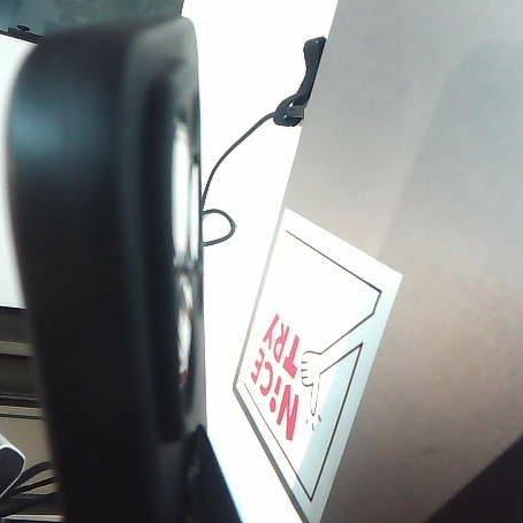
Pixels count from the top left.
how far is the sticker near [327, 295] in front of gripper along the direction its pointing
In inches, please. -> 3.6 inches in the pointing direction.
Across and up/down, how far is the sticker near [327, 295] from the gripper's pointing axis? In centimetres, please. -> You'd move 4.7 centimetres right and 3.4 centimetres down.
